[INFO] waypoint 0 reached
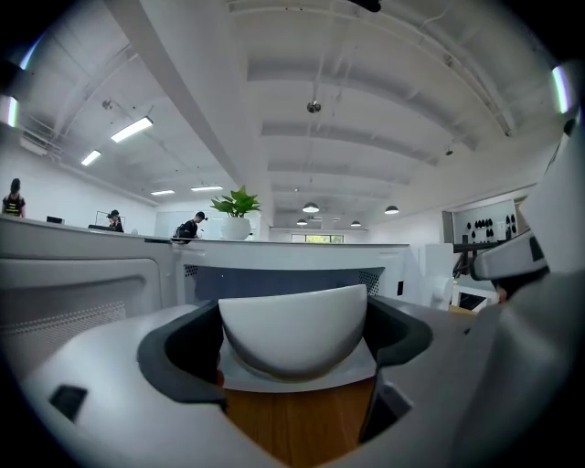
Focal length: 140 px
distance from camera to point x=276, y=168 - 4.24 meters
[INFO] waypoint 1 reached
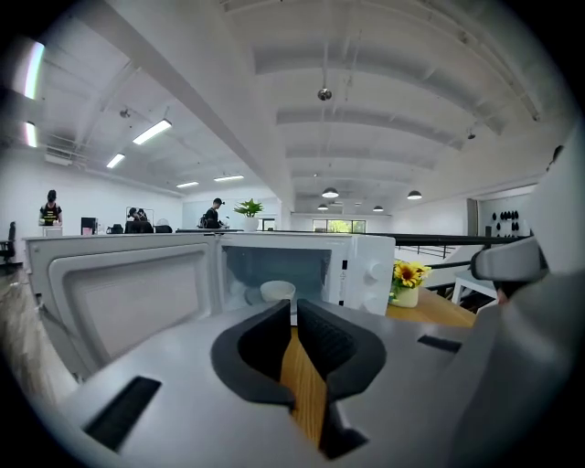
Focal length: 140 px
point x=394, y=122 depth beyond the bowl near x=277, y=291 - 2.04 meters
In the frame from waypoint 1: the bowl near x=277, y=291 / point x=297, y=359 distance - 0.19 meters
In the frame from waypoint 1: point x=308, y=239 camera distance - 0.32 meters
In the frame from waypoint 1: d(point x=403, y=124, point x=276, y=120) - 3.23 meters
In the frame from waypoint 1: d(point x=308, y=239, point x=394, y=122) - 4.29 meters
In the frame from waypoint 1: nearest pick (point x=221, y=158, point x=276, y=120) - point x=276, y=120
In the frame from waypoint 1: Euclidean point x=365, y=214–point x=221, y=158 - 6.58 meters
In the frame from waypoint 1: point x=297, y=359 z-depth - 0.23 meters
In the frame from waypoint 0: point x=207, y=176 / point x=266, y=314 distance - 5.40 meters
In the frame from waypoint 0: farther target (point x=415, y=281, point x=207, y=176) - point x=207, y=176
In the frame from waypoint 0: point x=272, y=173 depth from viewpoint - 4.43 meters
